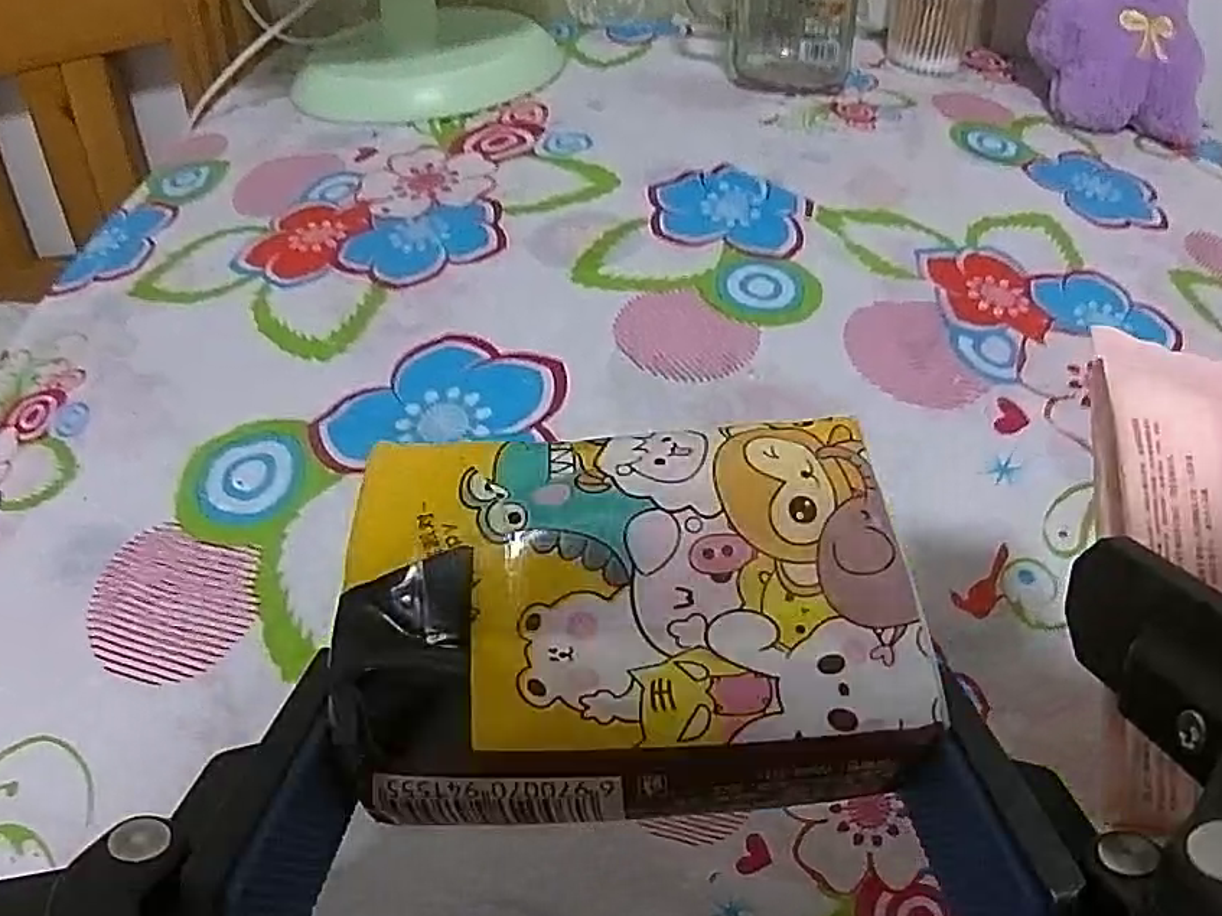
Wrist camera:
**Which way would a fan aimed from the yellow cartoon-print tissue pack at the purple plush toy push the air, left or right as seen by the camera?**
right

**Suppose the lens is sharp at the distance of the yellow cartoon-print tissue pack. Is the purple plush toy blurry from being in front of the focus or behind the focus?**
behind the focus

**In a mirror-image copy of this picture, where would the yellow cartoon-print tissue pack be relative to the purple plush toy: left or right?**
right

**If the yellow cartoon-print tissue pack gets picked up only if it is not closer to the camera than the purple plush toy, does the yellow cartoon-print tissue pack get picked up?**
no

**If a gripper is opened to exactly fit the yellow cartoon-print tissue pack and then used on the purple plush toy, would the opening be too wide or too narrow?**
too narrow

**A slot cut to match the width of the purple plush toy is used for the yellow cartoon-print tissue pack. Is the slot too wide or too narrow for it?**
too wide

